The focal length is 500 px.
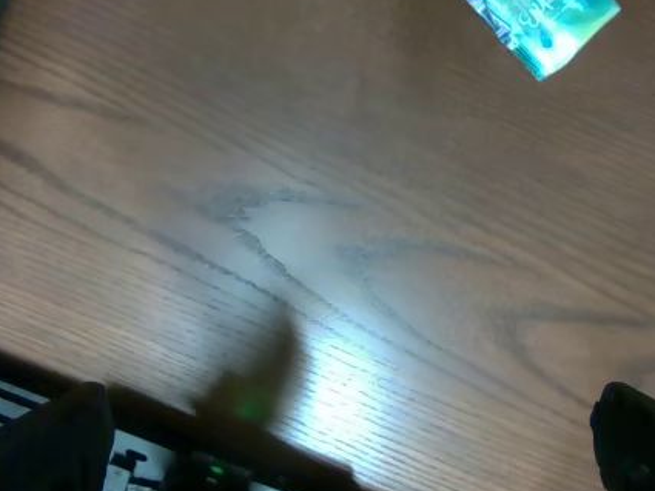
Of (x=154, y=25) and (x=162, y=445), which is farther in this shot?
(x=162, y=445)

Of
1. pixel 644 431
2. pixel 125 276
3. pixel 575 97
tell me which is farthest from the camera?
pixel 125 276

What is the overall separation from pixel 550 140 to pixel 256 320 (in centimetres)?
22.8

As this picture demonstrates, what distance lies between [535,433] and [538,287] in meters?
0.110

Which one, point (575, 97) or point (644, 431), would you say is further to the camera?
point (575, 97)

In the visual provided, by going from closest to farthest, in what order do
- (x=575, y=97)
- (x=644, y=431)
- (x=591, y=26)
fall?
(x=644, y=431), (x=591, y=26), (x=575, y=97)

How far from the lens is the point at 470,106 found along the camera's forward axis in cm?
30.9

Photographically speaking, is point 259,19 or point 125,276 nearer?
point 259,19

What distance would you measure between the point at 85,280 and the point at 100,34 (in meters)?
0.163

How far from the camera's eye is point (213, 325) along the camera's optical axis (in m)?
0.353

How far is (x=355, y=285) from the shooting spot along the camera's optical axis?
0.339m

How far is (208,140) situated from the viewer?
325 mm

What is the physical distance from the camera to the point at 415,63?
30.5 centimetres

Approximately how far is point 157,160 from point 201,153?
29mm

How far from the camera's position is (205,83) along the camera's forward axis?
0.317m

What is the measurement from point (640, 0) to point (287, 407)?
349 millimetres

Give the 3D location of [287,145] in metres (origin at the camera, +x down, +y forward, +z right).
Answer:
(-0.064, 0.322, -0.025)

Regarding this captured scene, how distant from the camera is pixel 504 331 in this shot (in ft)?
1.116

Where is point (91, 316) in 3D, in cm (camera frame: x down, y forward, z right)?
(5.0, 35.8, -16.5)

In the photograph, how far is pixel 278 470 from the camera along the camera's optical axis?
374 mm

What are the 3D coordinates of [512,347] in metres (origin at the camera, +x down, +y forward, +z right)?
(0.070, 0.342, 0.128)

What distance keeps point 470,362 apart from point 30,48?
356mm

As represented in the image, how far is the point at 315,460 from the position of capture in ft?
1.217
